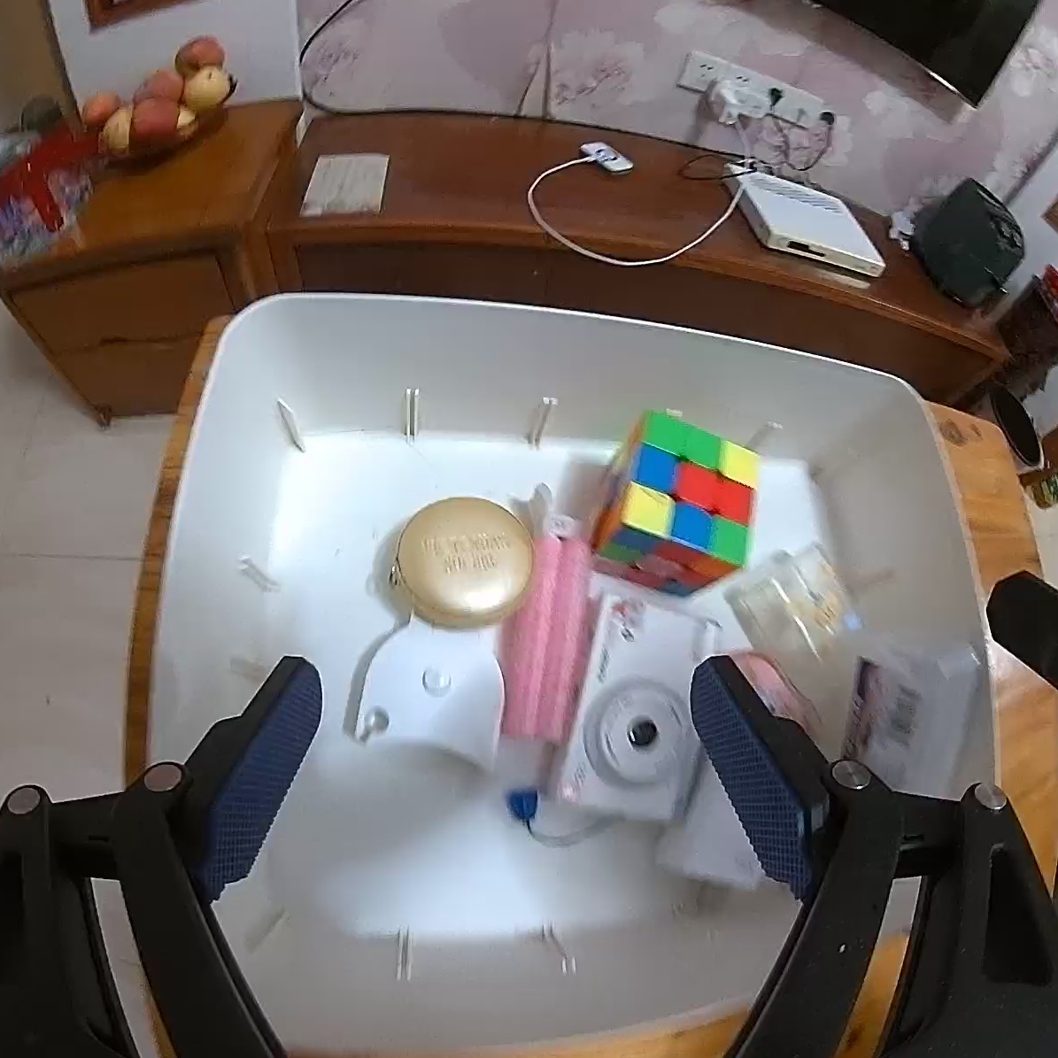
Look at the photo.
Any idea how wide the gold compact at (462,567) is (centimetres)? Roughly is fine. I'd put it at 5 cm.
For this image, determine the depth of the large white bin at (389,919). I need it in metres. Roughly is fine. Around 0.17 m.
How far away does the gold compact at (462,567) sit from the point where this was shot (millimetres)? The depth is 199 mm.
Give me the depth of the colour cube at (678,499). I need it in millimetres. Depth: 198 mm.
